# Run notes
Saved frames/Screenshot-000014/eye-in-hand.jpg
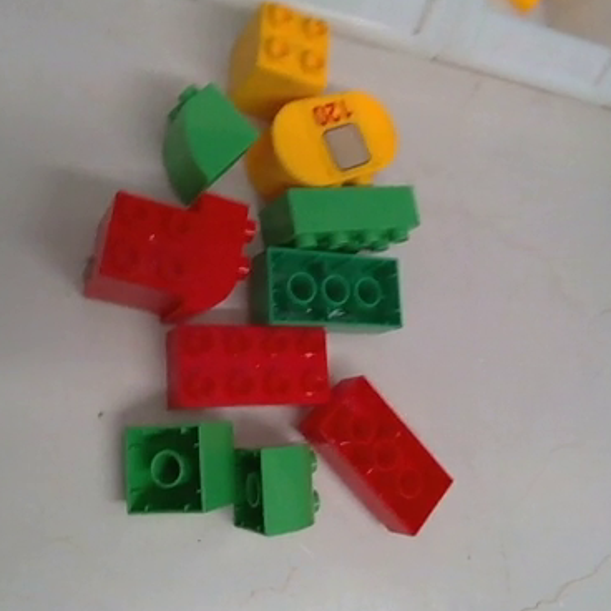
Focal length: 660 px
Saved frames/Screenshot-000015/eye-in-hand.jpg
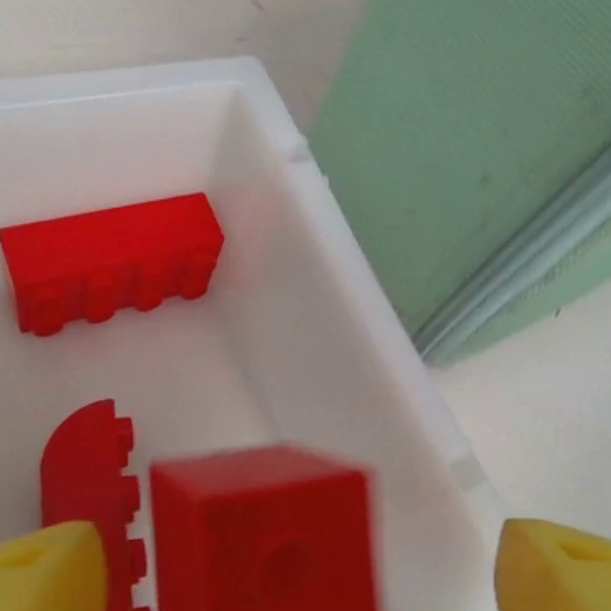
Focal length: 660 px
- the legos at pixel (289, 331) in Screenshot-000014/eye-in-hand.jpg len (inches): 2.6
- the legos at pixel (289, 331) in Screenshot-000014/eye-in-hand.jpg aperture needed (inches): 1.2
